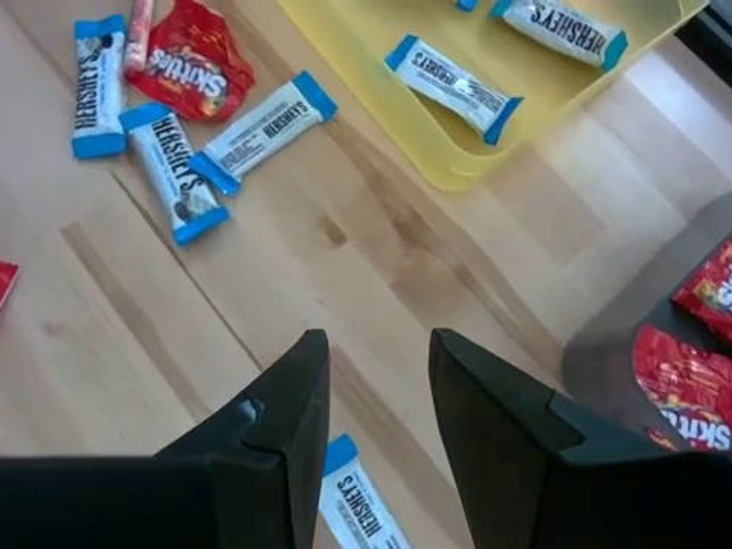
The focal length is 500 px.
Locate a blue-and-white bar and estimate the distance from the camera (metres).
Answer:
[362, 508], 0.254 metres

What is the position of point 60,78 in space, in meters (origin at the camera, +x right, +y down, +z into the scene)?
(-0.194, -0.125, 0.304)

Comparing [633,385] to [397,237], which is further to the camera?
[397,237]

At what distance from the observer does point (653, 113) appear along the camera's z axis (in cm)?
33.5

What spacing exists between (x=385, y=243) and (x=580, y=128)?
15.2 cm

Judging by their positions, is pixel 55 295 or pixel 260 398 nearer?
pixel 260 398

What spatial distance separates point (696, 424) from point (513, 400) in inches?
10.46

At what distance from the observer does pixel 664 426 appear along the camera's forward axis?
0.686 ft

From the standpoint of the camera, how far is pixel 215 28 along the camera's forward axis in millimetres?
309

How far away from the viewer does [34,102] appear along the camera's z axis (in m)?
0.30

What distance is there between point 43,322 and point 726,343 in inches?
15.37

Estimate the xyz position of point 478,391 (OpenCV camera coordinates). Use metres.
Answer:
(0.018, 0.019, 0.080)

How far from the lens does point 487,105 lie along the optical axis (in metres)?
0.30

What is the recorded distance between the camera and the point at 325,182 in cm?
30.4

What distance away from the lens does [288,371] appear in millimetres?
82

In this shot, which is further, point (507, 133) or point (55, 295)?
point (507, 133)

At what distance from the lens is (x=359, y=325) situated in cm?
28.6

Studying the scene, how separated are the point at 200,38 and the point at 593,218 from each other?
0.890 ft
